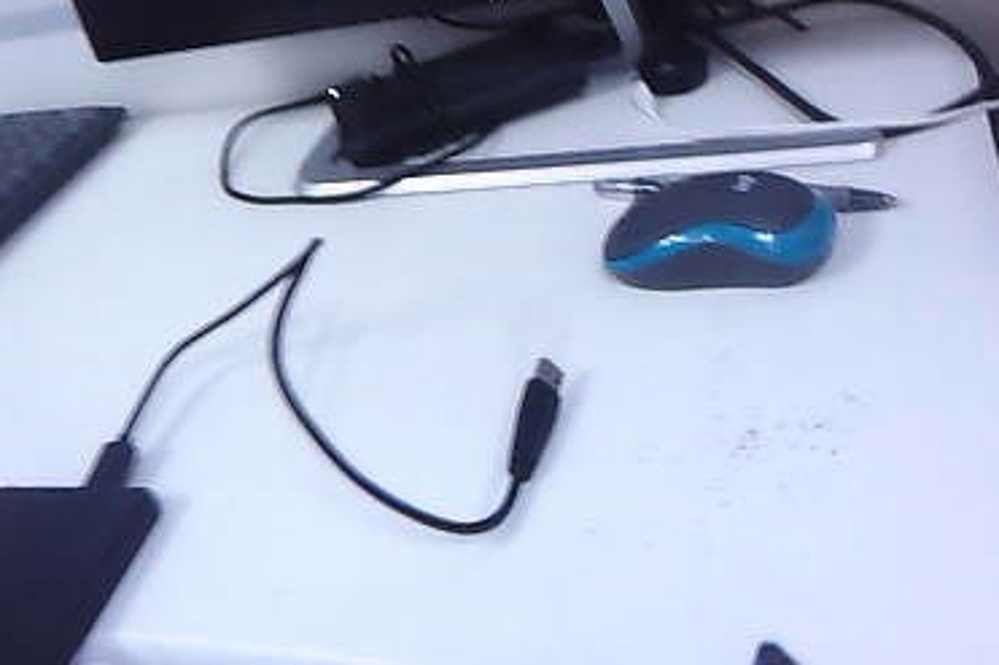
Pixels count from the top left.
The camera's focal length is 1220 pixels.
### How deep is the mouse at x=717, y=235 relative to the fingertips, in the gripper's pointing direction, in mm? Leave out the unit.
358

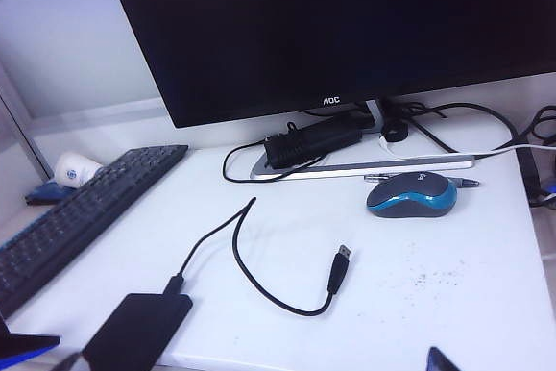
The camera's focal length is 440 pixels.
### How deep is the blue mouse at x=412, y=195 relative to the fingertips, in the gripper's pointing direction, in mm? Leave out the unit.
325

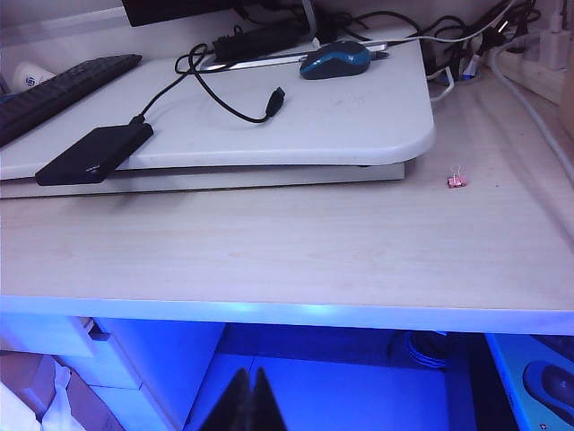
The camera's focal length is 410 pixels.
### How deep is the white raised board at x=359, y=126 relative to the fingertips, in the gripper's pointing direction, in mm? Leave out the unit.
335

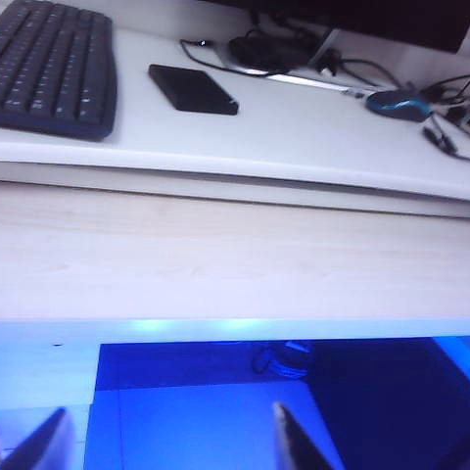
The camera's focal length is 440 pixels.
### How deep is the keyboard at x=29, y=69 relative to the fingertips, in the gripper's pointing direction, in mm? Leave out the unit.
389

